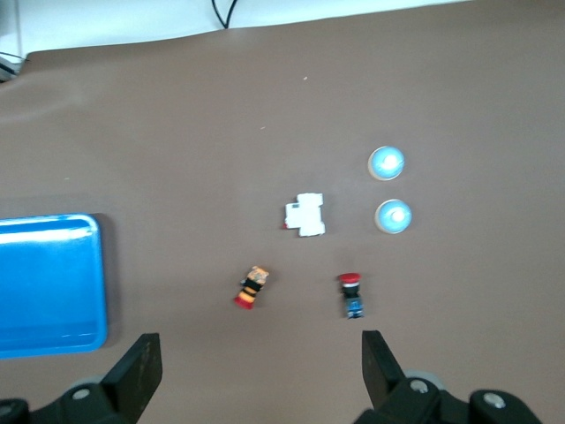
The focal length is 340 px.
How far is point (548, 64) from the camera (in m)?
0.65
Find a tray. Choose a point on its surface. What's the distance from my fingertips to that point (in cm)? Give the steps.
Where the fingertips would meet: pixel (262, 337), depth ≈ 16.4 cm
Tray: pixel (51, 276), depth ≈ 67.2 cm
Ahead = object depth - fingertip depth = 67.2 - 16.4 = 50.8 cm
Right of the fingertips ≈ -45.2 cm
Down from the fingertips ≈ 6.5 cm
Total distance = √(ahead² + right² + down²) = √(50.8² + (-45.2)² + 6.5²) = 68.3 cm
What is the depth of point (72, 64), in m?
0.68
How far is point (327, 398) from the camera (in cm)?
65.5
